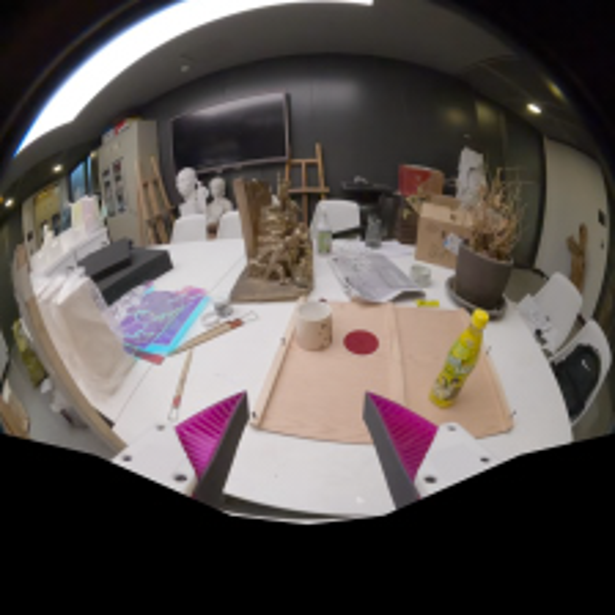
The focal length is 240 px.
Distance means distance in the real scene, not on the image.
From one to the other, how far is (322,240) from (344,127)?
1.940 meters

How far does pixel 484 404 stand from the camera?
1.307 ft

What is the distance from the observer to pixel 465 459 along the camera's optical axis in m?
0.067

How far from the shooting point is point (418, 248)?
3.342 feet

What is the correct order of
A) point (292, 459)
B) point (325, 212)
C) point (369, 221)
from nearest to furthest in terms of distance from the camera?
1. point (292, 459)
2. point (325, 212)
3. point (369, 221)

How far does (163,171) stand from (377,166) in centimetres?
273.3

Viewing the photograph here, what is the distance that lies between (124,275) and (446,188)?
9.777 feet

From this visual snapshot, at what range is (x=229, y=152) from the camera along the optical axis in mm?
2186

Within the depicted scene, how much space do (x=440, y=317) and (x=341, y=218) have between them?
1468mm

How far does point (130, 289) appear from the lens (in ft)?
2.825

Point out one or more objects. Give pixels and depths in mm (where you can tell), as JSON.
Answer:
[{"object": "red disc", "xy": [361, 344], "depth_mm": 599}, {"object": "pink pen-like stick", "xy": [179, 385], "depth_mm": 485}, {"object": "wooden model", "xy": [270, 242], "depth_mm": 847}, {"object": "bench", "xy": [523, 440]}, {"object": "small pale cup", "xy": [314, 328], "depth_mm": 549}, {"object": "colourful sheet", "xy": [160, 322], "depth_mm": 640}]

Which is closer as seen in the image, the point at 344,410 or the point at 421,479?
the point at 421,479

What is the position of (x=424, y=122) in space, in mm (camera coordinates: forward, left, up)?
(1812, -1303, 2067)

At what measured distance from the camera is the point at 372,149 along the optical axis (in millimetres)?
2125

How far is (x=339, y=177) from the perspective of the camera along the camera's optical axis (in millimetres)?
2343

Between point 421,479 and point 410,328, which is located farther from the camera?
point 410,328

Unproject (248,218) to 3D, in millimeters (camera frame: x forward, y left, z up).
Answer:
(765, 203, 302)

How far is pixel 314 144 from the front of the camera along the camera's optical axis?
2.172 metres
